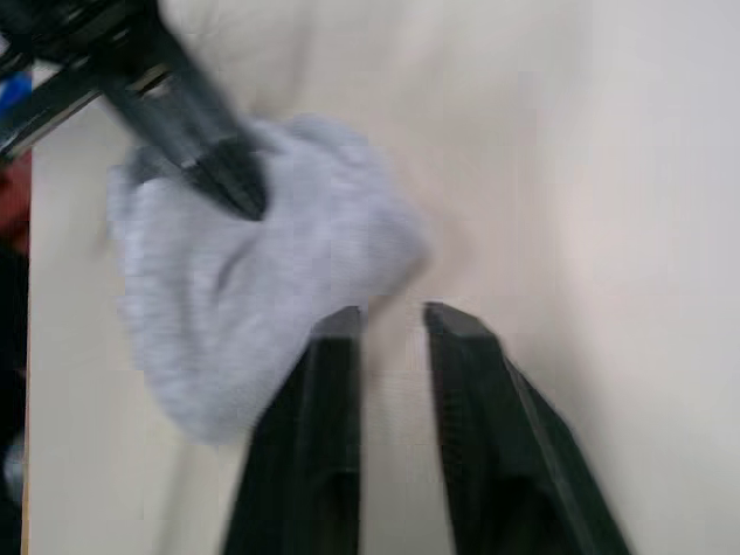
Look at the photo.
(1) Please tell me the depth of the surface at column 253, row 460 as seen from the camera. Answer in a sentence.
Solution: The camera is separated from the surface at column 253, row 460 by 6.3 cm.
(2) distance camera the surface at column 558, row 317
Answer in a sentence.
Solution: The scene depth at the surface at column 558, row 317 is 11.2 cm.
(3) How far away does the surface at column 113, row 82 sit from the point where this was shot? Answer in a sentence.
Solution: The surface at column 113, row 82 has a depth from the camera of 13.4 cm.
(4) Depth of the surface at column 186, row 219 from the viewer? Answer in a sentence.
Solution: From the viewpoint of this photo, the surface at column 186, row 219 is 13.5 cm away.
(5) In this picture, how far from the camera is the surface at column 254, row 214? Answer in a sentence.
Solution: The surface at column 254, row 214 appears at a camera distance of 13.4 cm.
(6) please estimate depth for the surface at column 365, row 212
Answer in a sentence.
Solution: The surface at column 365, row 212 has a depth from the camera of 11.5 cm.
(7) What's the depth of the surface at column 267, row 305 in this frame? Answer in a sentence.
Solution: The distance between the lens and the surface at column 267, row 305 is 11.5 cm.
